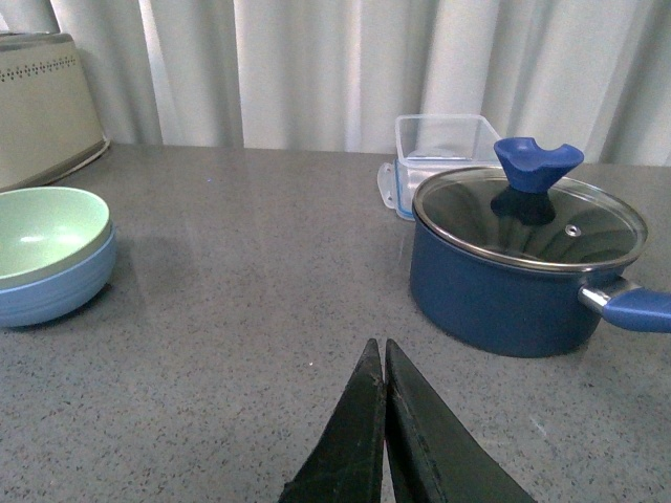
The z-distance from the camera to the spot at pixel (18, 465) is 24 cm.
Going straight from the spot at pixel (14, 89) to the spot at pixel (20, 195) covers 26 cm.
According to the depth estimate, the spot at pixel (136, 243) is 46 cm from the camera.
